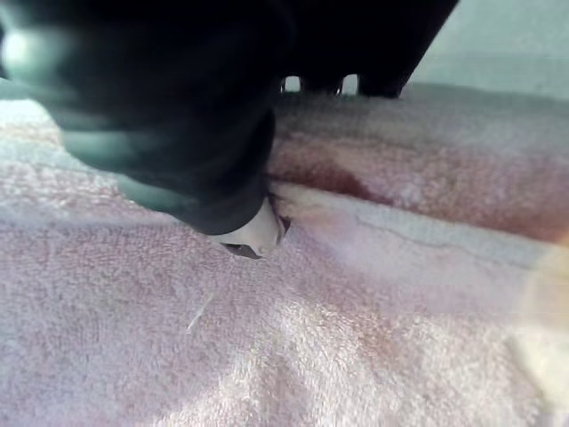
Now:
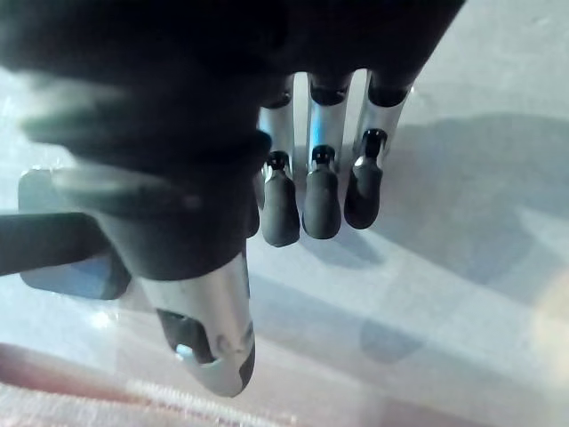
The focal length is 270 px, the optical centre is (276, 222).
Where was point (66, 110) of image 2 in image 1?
moved
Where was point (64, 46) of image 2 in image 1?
on the gripper
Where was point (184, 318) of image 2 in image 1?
moved
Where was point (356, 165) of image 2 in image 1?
moved
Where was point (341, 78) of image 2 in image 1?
on the gripper
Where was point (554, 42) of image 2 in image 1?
out of view
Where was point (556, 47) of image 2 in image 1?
out of view
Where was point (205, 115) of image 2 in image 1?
on the gripper
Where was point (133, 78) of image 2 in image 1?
on the gripper
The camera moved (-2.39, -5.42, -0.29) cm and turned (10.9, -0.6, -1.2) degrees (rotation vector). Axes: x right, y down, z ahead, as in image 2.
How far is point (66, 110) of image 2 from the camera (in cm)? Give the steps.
Same point in image 1: it moved, so can't triangulate
Depth ≈ 4.3 cm
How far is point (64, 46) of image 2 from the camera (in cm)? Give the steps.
Same point in image 1: it moves with the camera, so can't triangulate
Depth ≈ 3.8 cm
